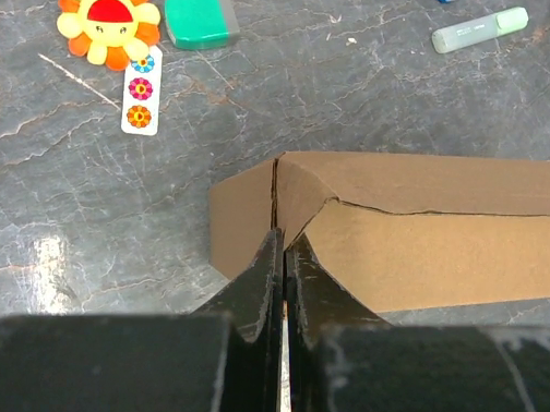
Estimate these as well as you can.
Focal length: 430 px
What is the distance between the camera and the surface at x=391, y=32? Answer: about 39.3 centimeters
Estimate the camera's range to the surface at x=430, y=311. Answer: about 38.8 centimeters
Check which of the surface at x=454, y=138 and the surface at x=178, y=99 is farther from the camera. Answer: the surface at x=454, y=138
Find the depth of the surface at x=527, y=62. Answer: about 43.9 centimeters
